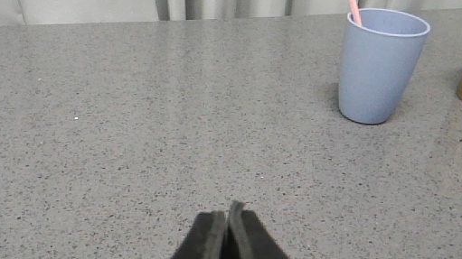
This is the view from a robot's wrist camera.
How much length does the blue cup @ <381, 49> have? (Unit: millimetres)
That's around 119 millimetres.

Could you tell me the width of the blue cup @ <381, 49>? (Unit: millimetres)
I'd put it at 68 millimetres.

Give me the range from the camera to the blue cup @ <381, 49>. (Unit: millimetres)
Roughly 415 millimetres from the viewpoint.

